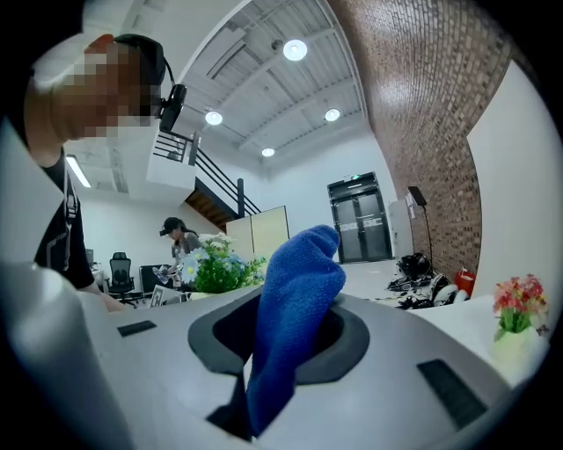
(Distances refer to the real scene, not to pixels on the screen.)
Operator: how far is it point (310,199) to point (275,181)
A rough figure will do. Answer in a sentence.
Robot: Measured in 3D, the distance from point (310,199) to point (275,181) is 223 centimeters.
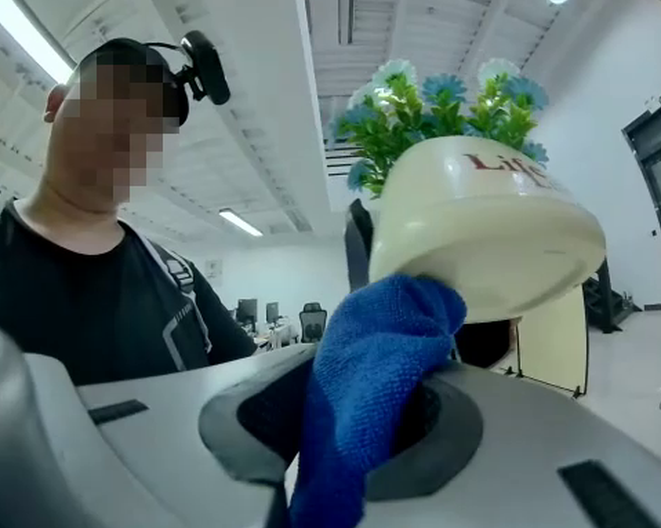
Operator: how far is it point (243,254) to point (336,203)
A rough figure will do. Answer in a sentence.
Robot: Measured in 3D, the distance from point (243,254) to point (336,203) is 266 centimeters.
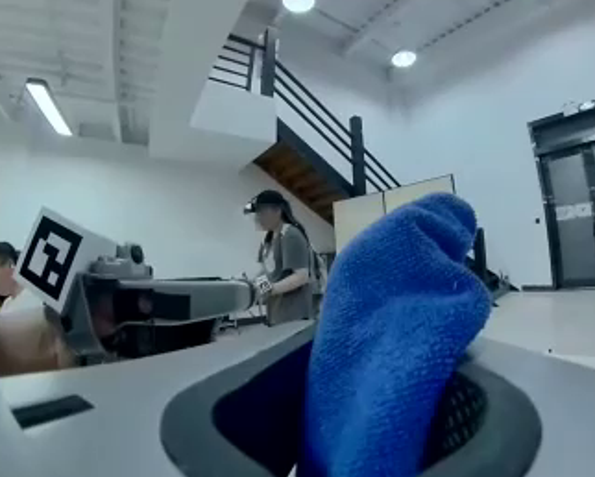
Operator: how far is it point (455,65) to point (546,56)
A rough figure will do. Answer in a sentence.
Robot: Measured in 3D, the distance from point (455,65) to point (546,56) is 212 centimeters.
